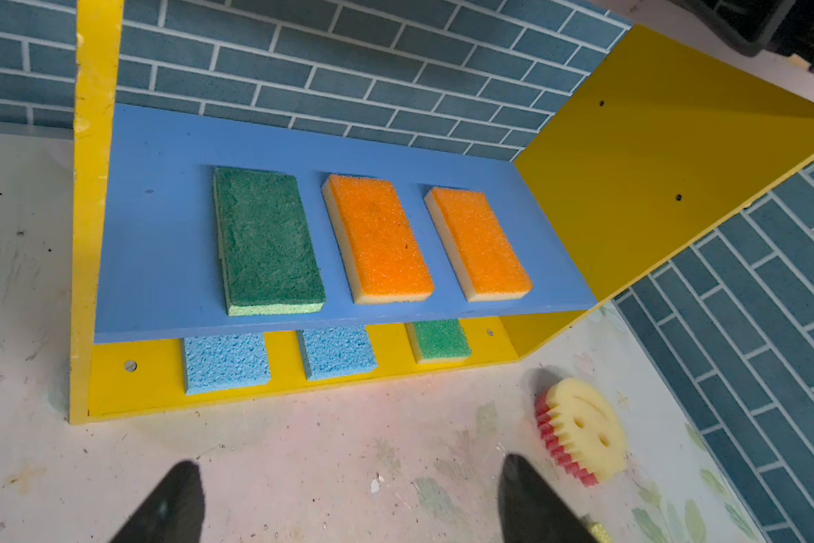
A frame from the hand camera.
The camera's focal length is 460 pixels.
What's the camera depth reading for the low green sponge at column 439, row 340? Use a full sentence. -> The camera's distance to the low green sponge at column 439, row 340 comes out to 54.0 cm.
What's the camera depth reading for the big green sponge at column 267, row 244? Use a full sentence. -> The camera's distance to the big green sponge at column 267, row 244 comes out to 34.8 cm.
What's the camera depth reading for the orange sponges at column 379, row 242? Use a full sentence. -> The camera's distance to the orange sponges at column 379, row 242 comes out to 39.8 cm.
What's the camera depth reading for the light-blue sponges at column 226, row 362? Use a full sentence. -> The camera's distance to the light-blue sponges at column 226, row 362 comes out to 42.6 cm.
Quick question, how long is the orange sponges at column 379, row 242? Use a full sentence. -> Lengthwise, the orange sponges at column 379, row 242 comes in at around 11.5 cm.
